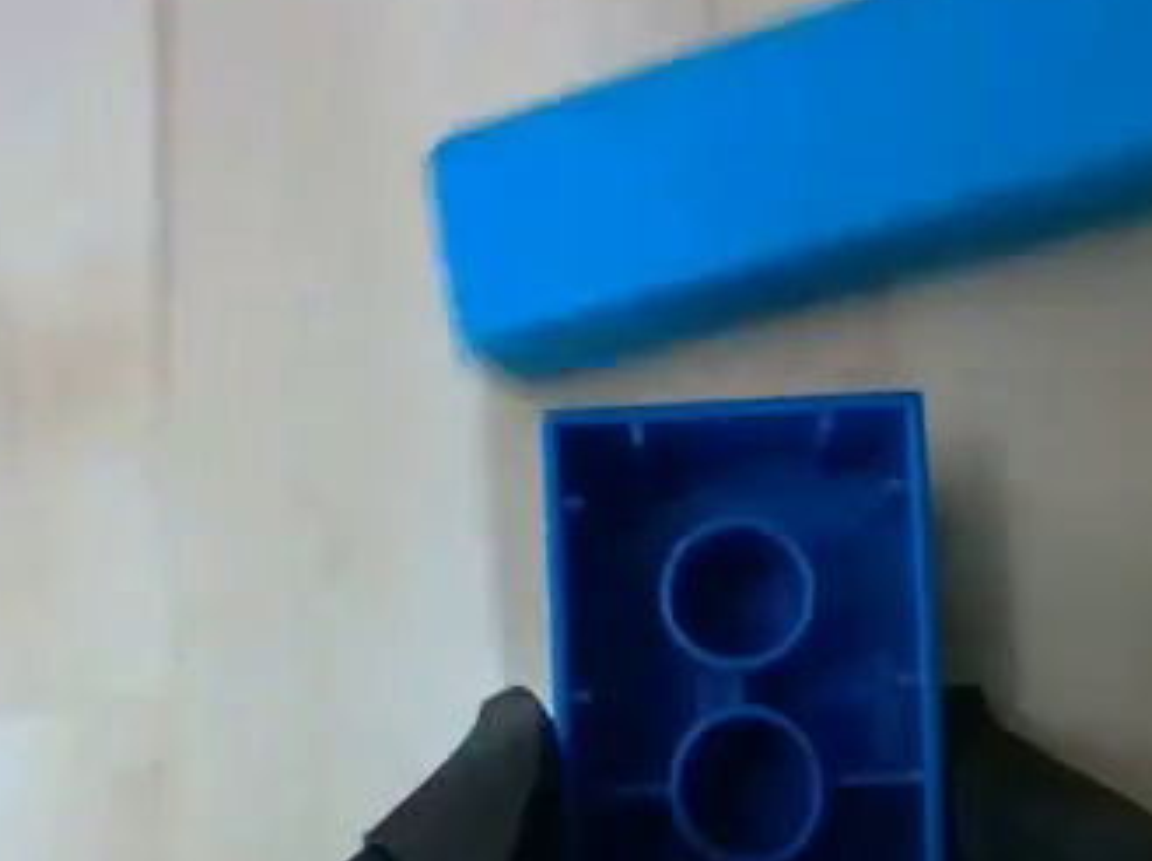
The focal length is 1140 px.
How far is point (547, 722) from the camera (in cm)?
9.8
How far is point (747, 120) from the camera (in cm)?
10.3
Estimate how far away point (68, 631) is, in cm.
13.6
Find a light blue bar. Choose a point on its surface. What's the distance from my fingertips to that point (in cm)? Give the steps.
Where the fingertips would meet: pixel (731, 759), depth: about 11.0 cm
Light blue bar: pixel (845, 145), depth: about 10.0 cm
Ahead = object depth - fingertip depth = 10.0 - 11.0 = -1.0 cm
Right of the fingertips: about 0.9 cm
Down from the fingertips: about -5.6 cm
Distance = sqrt(ahead^2 + right^2 + down^2) = sqrt((-1.0)^2 + 0.9^2 + (-5.6)^2) = 5.8 cm
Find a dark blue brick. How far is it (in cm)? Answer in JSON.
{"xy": [744, 796], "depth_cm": 9.2}
